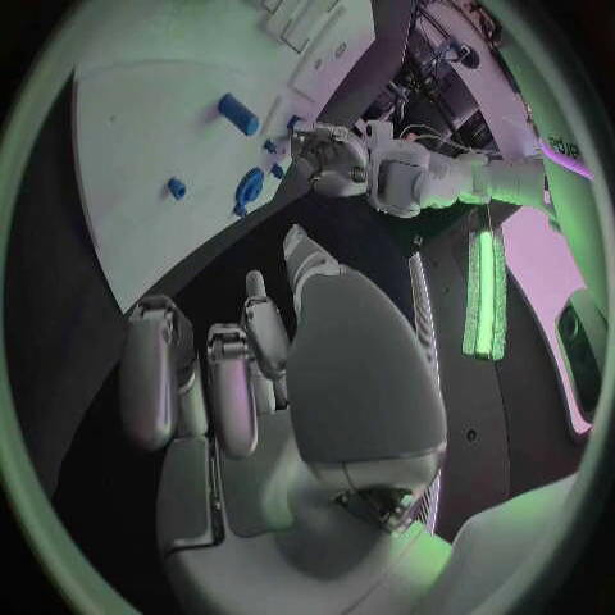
From the camera's point of view, how much farther is the gear at (250, 191) than the spot at pixel (240, 142)? No need to be exact.
10 cm
Camera distance of the spot at pixel (399, 265)? No need to be exact.
211 cm
Could you check which is nearer to the camera, the spot at pixel (195, 164) or the spot at pixel (390, 229)?
The spot at pixel (195, 164)
What is the distance between the camera and the spot at pixel (445, 311)? No need to be exact.
152 cm
I'd like to know which is nearer the camera: the spot at pixel (251, 174) or the spot at pixel (172, 158).
The spot at pixel (172, 158)
Roughly how far is the gear at (250, 191) from the spot at pixel (445, 311) in the actual scene? No need to be exact.
209 cm
